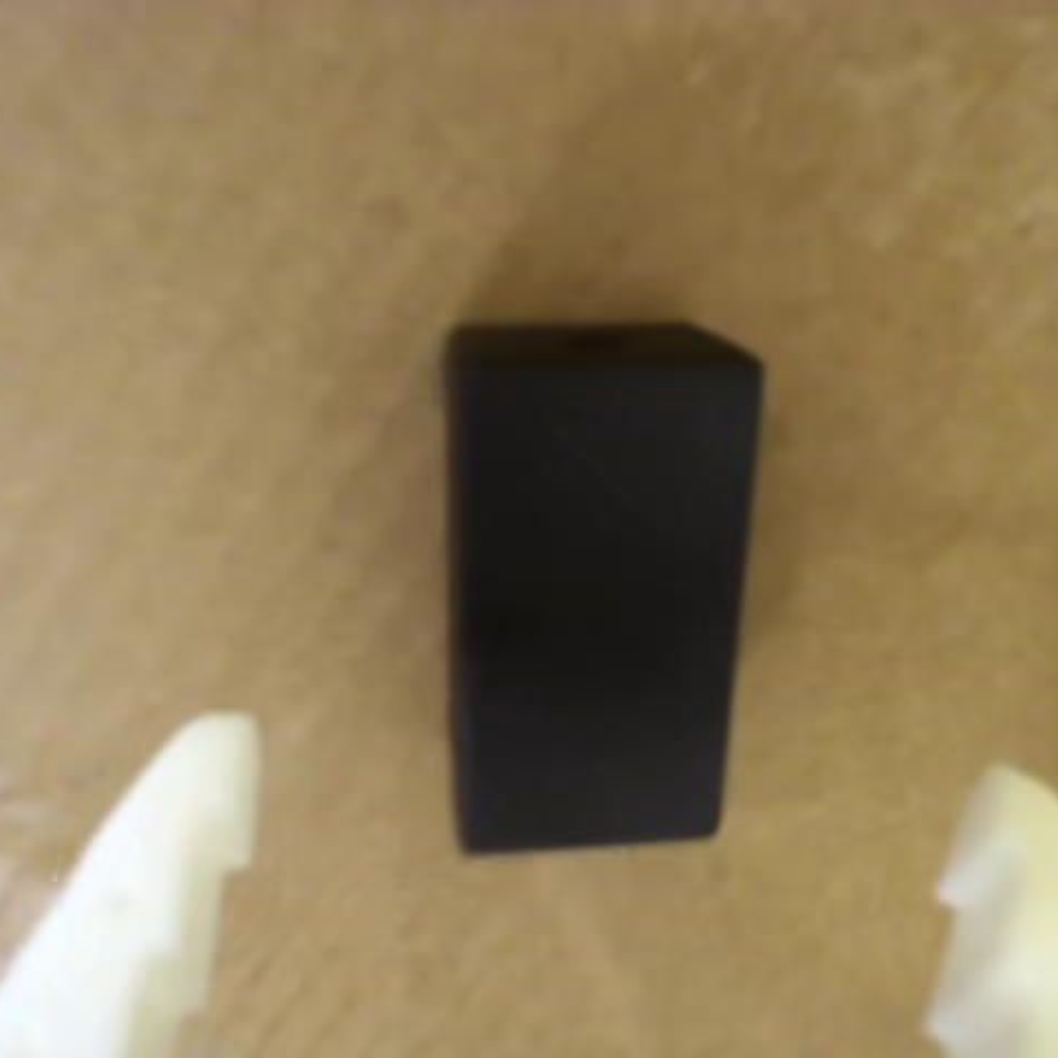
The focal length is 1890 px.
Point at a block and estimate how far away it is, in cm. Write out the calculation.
Pixel: (602, 583)
Opposite edges: (455, 588), (743, 588)
Apparent size = 743 - 455 = 288 px
True size ≈ 2.4 cm
Distance = focal length * true size / apparent size = 1890 * 2.4 / 288 = 15.8 cm
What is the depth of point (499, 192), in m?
0.15
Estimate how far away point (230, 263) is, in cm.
15.1
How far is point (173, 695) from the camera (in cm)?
16.5
